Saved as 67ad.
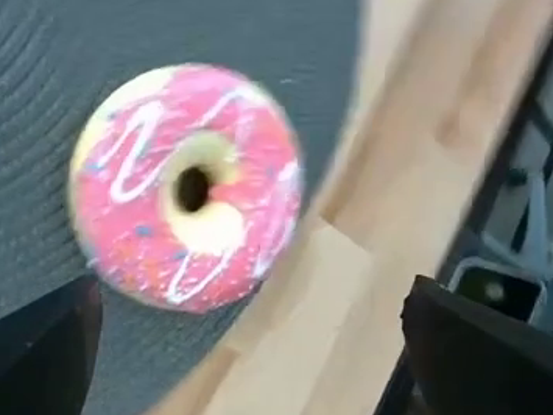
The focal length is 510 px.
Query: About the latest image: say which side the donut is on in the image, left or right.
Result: left
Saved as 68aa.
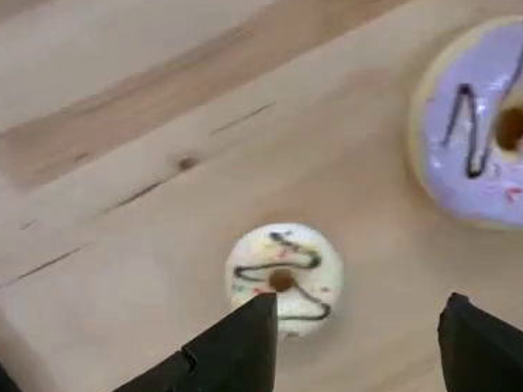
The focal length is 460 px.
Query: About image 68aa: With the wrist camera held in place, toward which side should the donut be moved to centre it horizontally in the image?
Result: left
